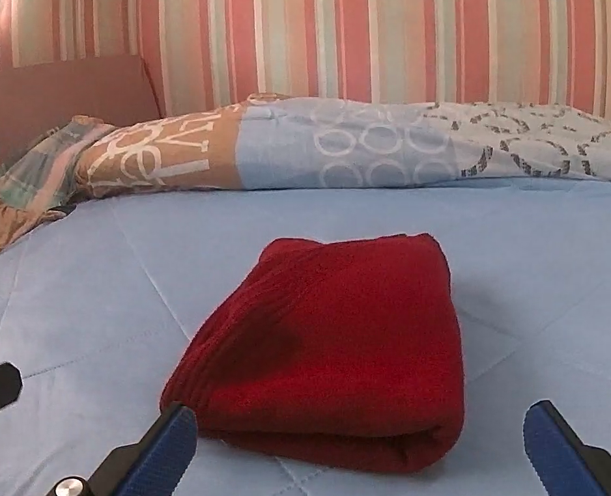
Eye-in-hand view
Input: For the log: distance between pixel (x=459, y=179) and pixel (x=413, y=178)?
A: 197mm
B: 98mm
Output: B
Input: Estimate, in the real 3D scene, the distance from pixel (x=200, y=293) to pixel (x=202, y=140).
A: 408mm
B: 577mm
Output: B
Input: Along the viewing direction, how far away is pixel (x=413, y=178)?
A: 431mm
B: 825mm
Output: B
Input: As seen in the photo, which lies farther from the camera: pixel (x=459, y=179) or pixel (x=200, y=293)?
A: pixel (x=200, y=293)
B: pixel (x=459, y=179)
Output: B
Input: Pixel (x=199, y=213) is how far from pixel (x=32, y=170)?
A: 783mm
B: 189mm
C: 385mm
D: 1593mm
Output: A
Input: Give me the depth of pixel (x=499, y=480).
A: 52mm
B: 101mm
C: 195mm
Output: C
